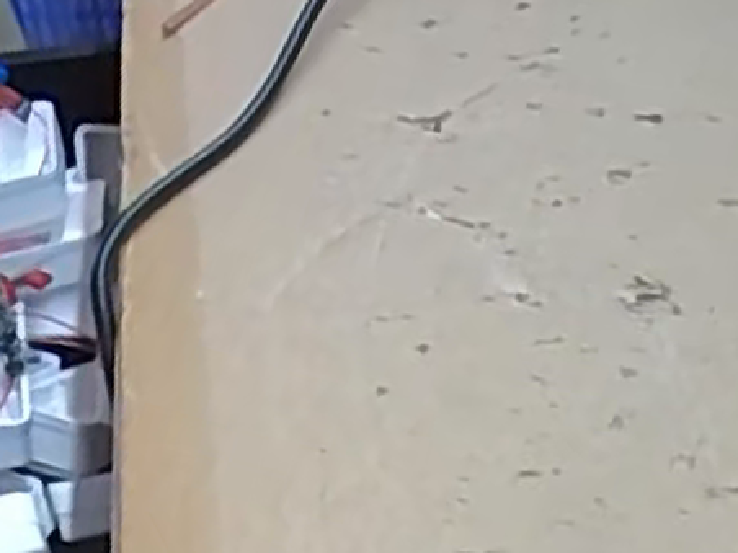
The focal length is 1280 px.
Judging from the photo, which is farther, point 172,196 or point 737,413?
point 172,196

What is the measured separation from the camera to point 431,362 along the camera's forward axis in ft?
0.96

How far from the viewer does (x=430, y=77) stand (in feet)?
1.24

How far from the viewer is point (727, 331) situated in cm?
30.2

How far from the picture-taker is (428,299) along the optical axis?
1.005 feet

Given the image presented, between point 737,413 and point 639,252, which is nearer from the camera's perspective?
point 737,413

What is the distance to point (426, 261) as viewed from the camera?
0.32m

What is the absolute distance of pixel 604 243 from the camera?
12.68 inches

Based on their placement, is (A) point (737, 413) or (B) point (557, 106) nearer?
(A) point (737, 413)

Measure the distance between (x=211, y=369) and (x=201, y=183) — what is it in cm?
6.3

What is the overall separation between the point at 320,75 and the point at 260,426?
0.431ft

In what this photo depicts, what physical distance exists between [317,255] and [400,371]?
46 mm

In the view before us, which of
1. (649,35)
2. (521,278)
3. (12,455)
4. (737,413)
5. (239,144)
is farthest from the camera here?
(12,455)

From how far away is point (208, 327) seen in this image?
0.30 metres

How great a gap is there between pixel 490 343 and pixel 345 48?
0.417 feet

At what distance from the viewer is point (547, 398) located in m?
0.28

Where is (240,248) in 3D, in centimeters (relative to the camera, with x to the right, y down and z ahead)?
(-3.2, -0.7, 32.3)

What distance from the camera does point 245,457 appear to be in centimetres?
27.4

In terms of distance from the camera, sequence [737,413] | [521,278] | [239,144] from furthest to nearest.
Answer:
[239,144], [521,278], [737,413]

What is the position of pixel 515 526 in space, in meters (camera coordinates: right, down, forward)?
(0.030, 0.052, 0.259)

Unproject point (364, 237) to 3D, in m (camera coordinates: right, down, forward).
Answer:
(-0.001, -0.010, 0.327)

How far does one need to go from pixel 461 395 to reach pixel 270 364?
0.147ft

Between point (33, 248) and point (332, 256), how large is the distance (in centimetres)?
31.9
